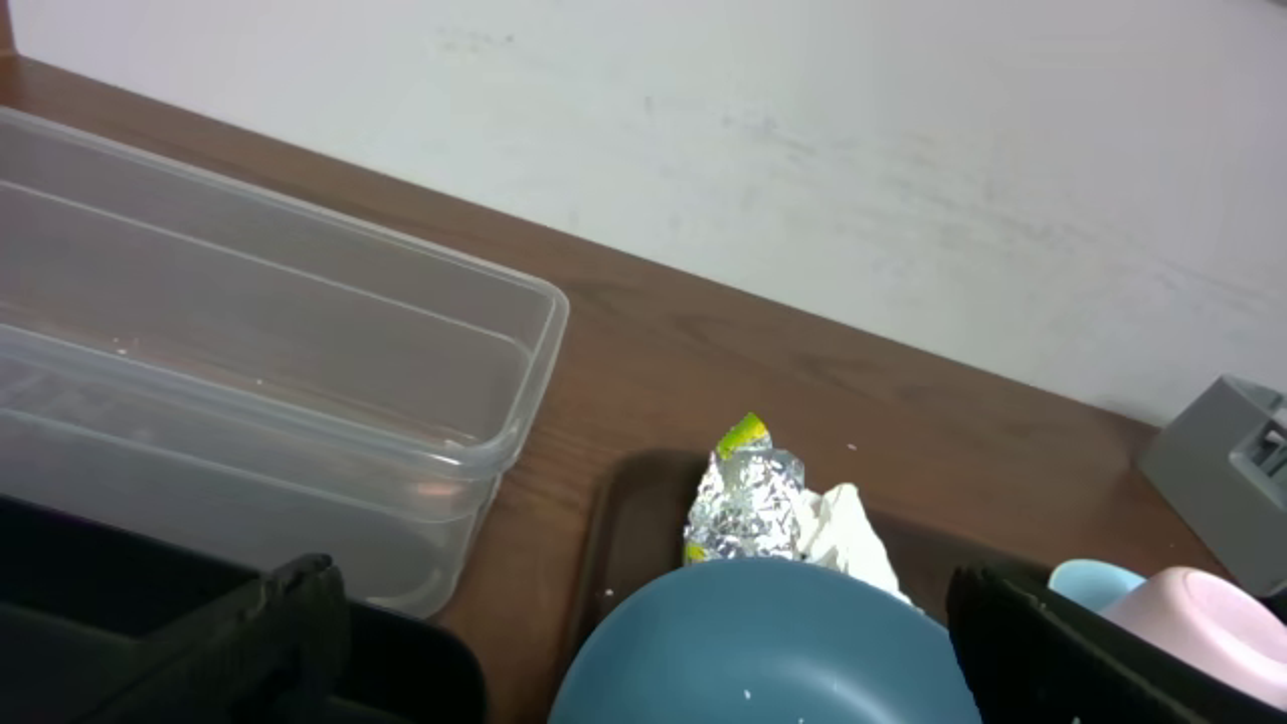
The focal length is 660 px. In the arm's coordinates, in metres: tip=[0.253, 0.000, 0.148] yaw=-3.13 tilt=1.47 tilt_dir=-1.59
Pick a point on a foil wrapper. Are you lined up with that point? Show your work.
Foil wrapper: pixel (745, 513)
Going straight down, the gripper lands: below the image
Offset right in the image ≈ 0.093 m
Offset up in the image ≈ 0.169 m
Image right, in the arm's axes = (cos(yaw), sin(yaw)) = (cos(-3.13), sin(-3.13)) = (-1.000, -0.012)
Image up, in the arm's axes = (-sin(yaw), cos(yaw)) = (0.012, -1.000)
Move = offset right * image right + offset up * image up = 0.093 * (-1.000, -0.012) + 0.169 * (0.012, -1.000) = (-0.091, -0.170) m
Goal = tip + move = (0.253, 0.000) + (-0.091, -0.170) = (0.162, -0.170) m
Distance to move = sqrt((-0.091)^2 + (-0.170)^2) = 0.193 m
Lined up (within 0.02 m)? 0.193 >= 0.02, so no
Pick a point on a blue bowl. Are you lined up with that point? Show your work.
Blue bowl: pixel (761, 640)
Going straight down, the gripper lands: below the image
Offset right in the image ≈ 0.098 m
Offset up in the image ≈ 0.108 m
Image right, in the arm's axes = (cos(yaw), sin(yaw)) = (cos(-3.13), sin(-3.13)) = (-1.000, -0.012)
Image up, in the arm's axes = (-sin(yaw), cos(yaw)) = (0.012, -1.000)
Move = offset right * image right + offset up * image up = 0.098 * (-1.000, -0.012) + 0.108 * (0.012, -1.000) = (-0.097, -0.109) m
Goal = tip + move = (0.253, 0.000) + (-0.097, -0.109) = (0.156, -0.109) m
Distance to move = sqrt((-0.097)^2 + (-0.109)^2) = 0.146 m
Lined up (within 0.02 m)? 0.146 >= 0.02, so no
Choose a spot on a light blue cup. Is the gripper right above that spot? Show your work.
Light blue cup: pixel (1092, 582)
Going straight down, the gripper lands: below the image
Offset right in the image ≈ 0.283 m
Offset up in the image ≈ 0.165 m
Image right, in the arm's axes = (cos(yaw), sin(yaw)) = (cos(-3.13), sin(-3.13)) = (-1.000, -0.012)
Image up, in the arm's axes = (-sin(yaw), cos(yaw)) = (0.012, -1.000)
Move = offset right * image right + offset up * image up = 0.283 * (-1.000, -0.012) + 0.165 * (0.012, -1.000) = (-0.281, -0.168) m
Goal = tip + move = (0.253, 0.000) + (-0.281, -0.168) = (-0.028, -0.168) m
Distance to move = sqrt((-0.281)^2 + (-0.168)^2) = 0.327 m
Lined up (within 0.02 m)? 0.327 >= 0.02, so no
